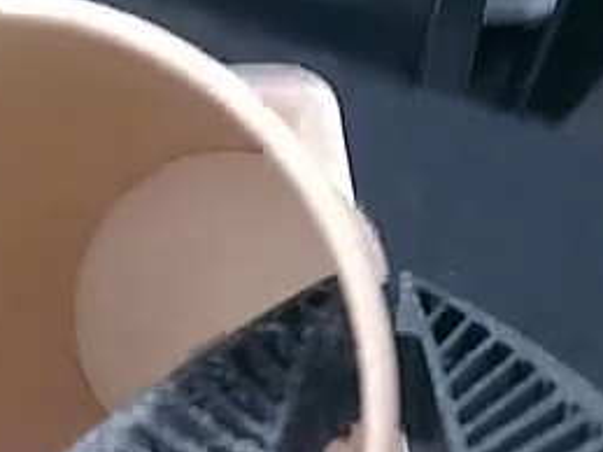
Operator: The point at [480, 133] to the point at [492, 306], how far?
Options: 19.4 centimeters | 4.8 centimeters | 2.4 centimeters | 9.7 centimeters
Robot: 9.7 centimeters
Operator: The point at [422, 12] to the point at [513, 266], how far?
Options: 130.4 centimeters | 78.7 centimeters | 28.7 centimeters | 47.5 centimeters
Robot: 47.5 centimeters
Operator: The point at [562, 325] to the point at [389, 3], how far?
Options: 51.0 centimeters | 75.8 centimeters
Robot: 51.0 centimeters
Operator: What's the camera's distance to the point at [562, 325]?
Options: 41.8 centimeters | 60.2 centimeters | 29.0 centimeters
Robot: 41.8 centimeters
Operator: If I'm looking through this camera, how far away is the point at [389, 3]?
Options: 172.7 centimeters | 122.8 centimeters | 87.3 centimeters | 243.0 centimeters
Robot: 87.3 centimeters
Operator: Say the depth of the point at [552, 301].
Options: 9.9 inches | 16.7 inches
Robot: 16.7 inches
